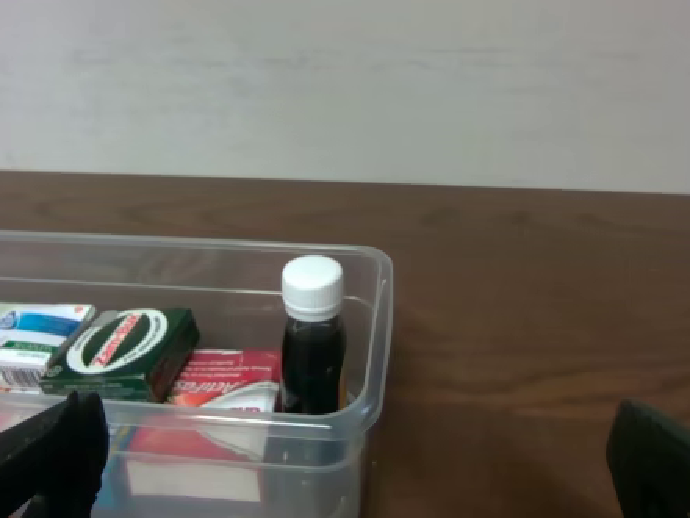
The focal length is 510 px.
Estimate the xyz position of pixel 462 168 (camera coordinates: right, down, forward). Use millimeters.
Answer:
(136, -105, 583)

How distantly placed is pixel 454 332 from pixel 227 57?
385mm

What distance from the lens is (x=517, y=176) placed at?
57.9 centimetres

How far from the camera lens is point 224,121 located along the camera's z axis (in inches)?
23.23

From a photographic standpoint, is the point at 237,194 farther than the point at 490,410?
Yes

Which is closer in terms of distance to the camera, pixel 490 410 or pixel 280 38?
pixel 490 410

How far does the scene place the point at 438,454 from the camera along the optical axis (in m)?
0.290

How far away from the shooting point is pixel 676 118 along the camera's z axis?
1.712ft

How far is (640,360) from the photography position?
1.142 feet

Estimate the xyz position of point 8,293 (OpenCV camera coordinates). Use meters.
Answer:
(-0.224, 0.023, 0.341)

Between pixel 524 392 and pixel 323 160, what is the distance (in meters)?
0.367

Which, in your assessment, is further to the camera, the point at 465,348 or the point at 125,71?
the point at 125,71

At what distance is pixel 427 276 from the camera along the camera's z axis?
0.445 metres

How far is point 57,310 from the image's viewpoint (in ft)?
1.039

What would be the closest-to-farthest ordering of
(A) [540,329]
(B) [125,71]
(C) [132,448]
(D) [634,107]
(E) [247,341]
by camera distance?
1. (C) [132,448]
2. (E) [247,341]
3. (A) [540,329]
4. (D) [634,107]
5. (B) [125,71]

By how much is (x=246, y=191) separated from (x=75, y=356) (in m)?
0.349

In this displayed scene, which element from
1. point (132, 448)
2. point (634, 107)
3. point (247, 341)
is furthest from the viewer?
point (634, 107)

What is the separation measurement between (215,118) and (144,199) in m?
0.125

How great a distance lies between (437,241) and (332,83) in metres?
0.210

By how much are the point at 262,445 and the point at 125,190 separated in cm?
49.6

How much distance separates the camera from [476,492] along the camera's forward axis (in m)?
0.269

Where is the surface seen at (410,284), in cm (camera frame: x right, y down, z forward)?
(5.7, 2.1, 43.6)

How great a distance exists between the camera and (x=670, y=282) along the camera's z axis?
1.394 ft
